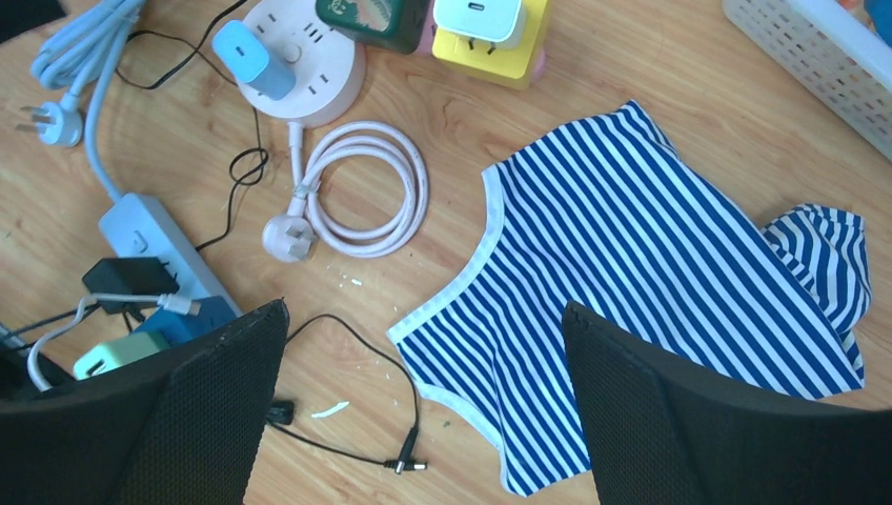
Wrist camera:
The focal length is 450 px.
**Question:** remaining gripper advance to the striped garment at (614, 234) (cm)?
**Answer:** around 13.8 cm

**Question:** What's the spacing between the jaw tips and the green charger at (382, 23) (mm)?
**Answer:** around 206 mm

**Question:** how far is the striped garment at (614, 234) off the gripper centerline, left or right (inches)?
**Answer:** right 5.1 in

